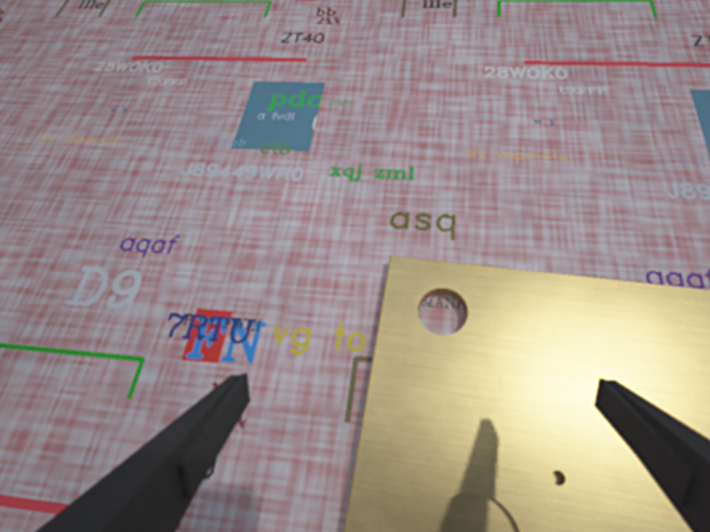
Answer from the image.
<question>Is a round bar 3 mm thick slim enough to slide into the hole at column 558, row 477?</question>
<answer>yep</answer>
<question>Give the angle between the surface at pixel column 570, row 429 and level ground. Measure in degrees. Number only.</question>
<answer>0</answer>
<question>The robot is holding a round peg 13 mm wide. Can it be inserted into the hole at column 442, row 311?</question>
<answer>yep</answer>
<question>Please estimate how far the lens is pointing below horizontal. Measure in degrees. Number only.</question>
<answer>63</answer>
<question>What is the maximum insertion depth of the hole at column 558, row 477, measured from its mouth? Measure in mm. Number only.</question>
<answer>5</answer>
